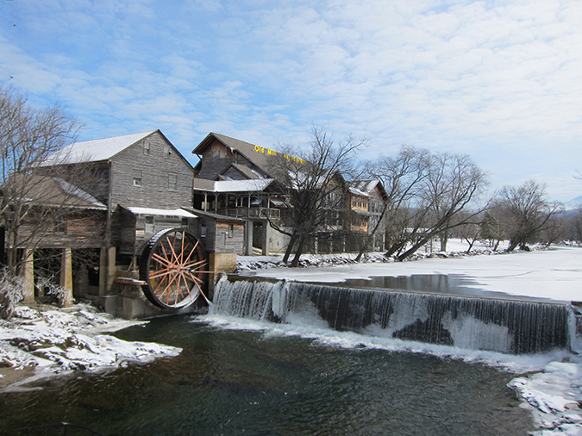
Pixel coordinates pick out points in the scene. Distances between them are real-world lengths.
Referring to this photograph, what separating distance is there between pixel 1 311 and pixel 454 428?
1498cm

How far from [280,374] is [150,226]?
38.8 feet

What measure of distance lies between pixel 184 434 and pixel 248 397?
6.48 feet

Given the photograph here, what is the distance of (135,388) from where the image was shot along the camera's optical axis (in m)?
10.5

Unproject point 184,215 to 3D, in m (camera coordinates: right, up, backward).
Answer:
(-5.59, 0.11, -21.45)

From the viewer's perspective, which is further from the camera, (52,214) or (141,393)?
(52,214)

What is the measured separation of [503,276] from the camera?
24.0 m

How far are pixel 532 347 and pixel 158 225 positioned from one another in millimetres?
16688

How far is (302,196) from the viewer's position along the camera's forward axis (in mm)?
26953

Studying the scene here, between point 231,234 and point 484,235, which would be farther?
point 484,235

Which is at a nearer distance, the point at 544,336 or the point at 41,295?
the point at 544,336

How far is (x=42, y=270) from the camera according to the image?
19.3m

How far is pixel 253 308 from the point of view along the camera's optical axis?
728 inches

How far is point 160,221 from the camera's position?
20.9m

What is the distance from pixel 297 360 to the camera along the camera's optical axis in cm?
1250

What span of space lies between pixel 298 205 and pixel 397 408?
61.7ft

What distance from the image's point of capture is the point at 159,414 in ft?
29.8

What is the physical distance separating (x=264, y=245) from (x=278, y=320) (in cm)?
1537

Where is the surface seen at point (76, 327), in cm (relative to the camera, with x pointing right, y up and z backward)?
(-839, -430, -1603)

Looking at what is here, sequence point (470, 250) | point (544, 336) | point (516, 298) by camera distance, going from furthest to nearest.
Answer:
point (470, 250)
point (516, 298)
point (544, 336)

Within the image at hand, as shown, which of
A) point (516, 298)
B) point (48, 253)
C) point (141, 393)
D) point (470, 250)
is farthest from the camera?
point (470, 250)

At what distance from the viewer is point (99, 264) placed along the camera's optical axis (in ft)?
64.9

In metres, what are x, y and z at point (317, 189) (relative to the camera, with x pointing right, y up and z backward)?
(1.73, 1.82, -26.58)
